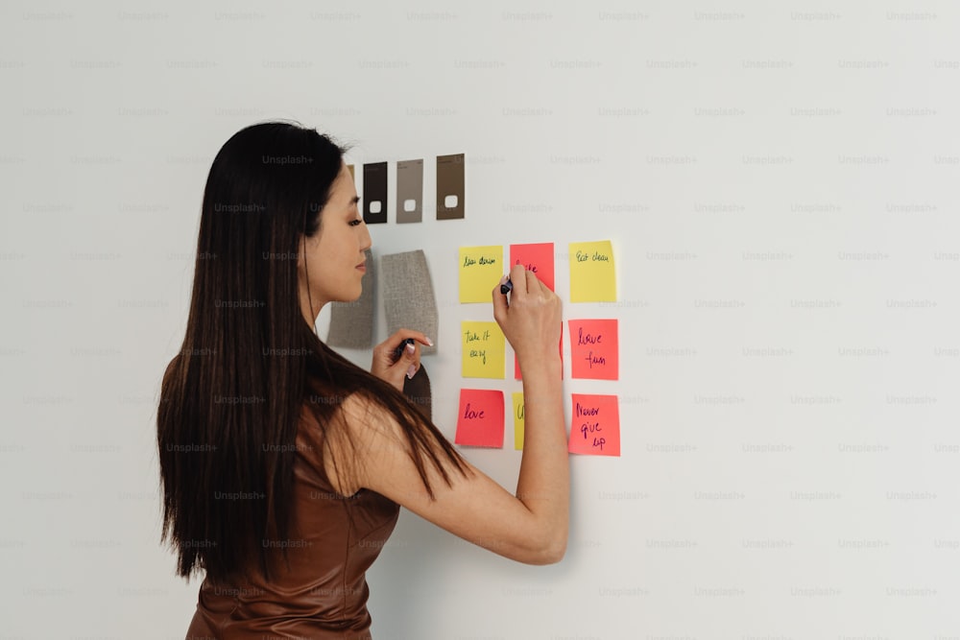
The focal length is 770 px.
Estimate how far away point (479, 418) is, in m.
1.32
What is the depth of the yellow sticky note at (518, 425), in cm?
129.1
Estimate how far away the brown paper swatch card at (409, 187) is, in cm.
140.7
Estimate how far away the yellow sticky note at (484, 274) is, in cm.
133.7
